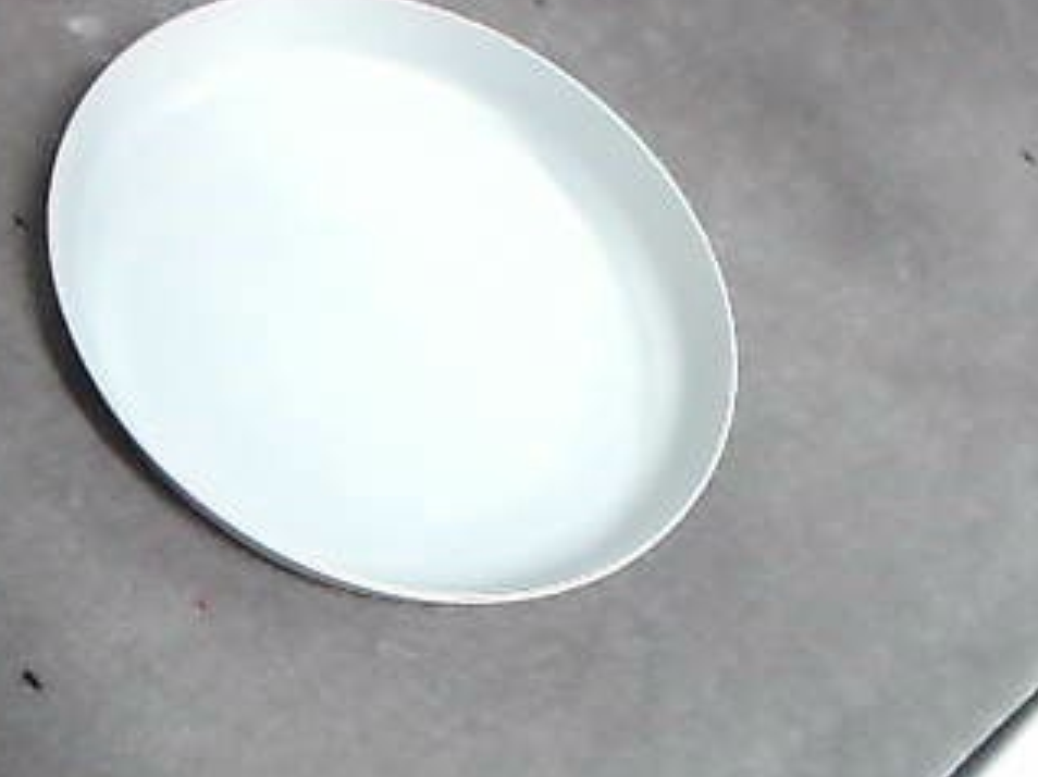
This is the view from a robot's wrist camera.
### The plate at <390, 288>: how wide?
19 cm

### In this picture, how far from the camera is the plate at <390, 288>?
40 cm

